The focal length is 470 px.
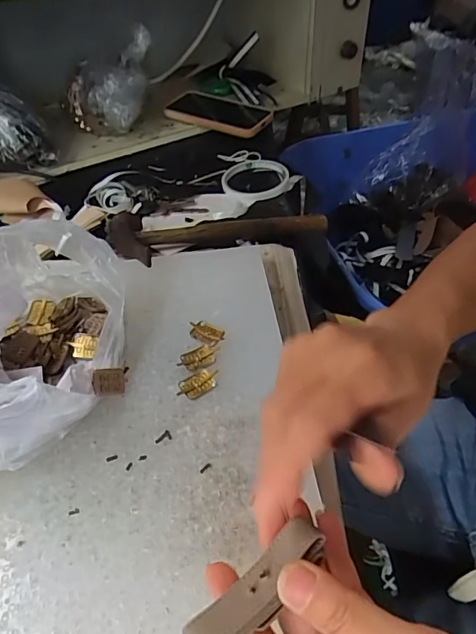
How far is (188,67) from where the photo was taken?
81.7cm

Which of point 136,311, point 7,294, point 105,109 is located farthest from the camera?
point 105,109

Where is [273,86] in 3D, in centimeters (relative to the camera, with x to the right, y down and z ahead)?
(5.7, -37.1, 75.0)

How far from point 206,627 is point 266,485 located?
0.196 feet

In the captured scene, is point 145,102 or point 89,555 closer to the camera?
point 89,555

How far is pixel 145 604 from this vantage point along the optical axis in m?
0.24

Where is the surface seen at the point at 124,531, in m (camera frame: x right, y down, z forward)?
(-0.065, 0.124, 0.267)

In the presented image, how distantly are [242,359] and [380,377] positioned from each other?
15.6 centimetres

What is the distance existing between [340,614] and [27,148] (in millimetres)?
619

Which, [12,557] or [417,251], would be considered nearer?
[12,557]

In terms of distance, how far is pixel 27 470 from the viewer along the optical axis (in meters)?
0.30

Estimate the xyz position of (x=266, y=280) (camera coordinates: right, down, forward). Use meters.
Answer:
(0.027, -0.034, 0.435)

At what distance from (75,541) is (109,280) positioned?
180 mm

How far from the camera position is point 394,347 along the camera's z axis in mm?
225

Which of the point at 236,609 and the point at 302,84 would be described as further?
the point at 302,84

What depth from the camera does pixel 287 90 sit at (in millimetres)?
763

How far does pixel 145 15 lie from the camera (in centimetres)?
66.0

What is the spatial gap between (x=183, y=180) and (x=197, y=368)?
13.60 inches

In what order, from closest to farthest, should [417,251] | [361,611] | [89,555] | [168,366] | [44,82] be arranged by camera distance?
1. [361,611]
2. [89,555]
3. [168,366]
4. [417,251]
5. [44,82]

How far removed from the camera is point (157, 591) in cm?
24.5

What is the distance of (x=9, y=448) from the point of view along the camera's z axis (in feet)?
0.94

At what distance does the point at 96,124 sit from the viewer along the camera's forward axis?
0.67 m

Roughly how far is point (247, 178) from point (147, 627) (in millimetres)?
509
